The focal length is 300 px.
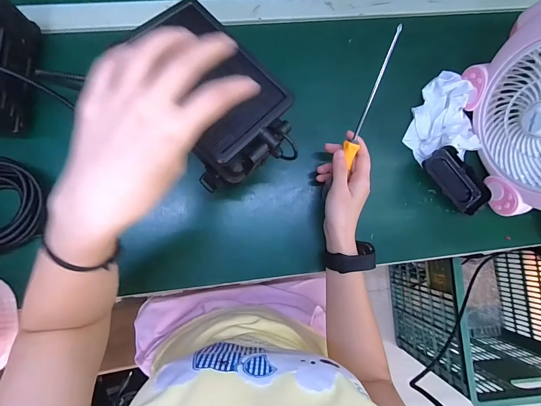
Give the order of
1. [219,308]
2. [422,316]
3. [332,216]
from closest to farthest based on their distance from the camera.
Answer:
1. [332,216]
2. [219,308]
3. [422,316]

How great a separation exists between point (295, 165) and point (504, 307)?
1087 mm

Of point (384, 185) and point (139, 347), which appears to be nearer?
point (384, 185)

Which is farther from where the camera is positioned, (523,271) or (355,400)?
(523,271)

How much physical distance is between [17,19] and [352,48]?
1.543 ft

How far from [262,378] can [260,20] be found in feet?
1.61

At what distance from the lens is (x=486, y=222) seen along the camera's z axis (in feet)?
1.59

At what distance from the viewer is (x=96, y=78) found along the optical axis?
0.678 ft

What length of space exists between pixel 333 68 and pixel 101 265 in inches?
17.54

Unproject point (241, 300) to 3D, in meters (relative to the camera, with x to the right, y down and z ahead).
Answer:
(-0.055, 0.184, 0.575)

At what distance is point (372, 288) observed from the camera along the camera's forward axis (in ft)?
3.81

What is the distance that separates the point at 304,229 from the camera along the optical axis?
0.46 metres

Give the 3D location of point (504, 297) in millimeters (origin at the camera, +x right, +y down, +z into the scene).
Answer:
(831, 337, 1084)

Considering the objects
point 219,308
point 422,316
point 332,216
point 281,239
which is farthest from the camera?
point 422,316

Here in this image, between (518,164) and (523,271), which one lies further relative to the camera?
(523,271)

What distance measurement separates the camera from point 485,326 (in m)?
1.12

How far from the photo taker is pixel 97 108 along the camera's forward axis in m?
0.20

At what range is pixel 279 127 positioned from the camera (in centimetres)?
32.8

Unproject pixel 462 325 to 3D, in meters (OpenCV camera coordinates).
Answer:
(0.480, 0.306, 0.762)

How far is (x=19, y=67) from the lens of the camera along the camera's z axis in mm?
404

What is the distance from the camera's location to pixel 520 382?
0.84 m

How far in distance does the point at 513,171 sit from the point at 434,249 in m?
0.15

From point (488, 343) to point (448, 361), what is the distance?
0.41 m
